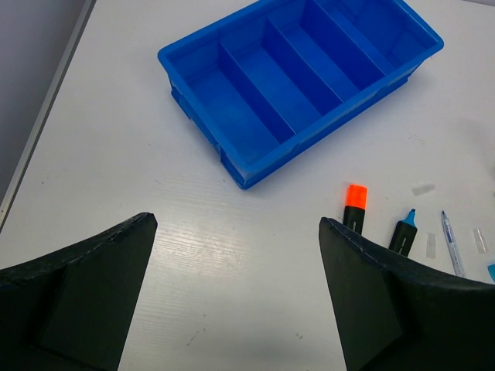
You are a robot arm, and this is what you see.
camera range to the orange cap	0.41 m.
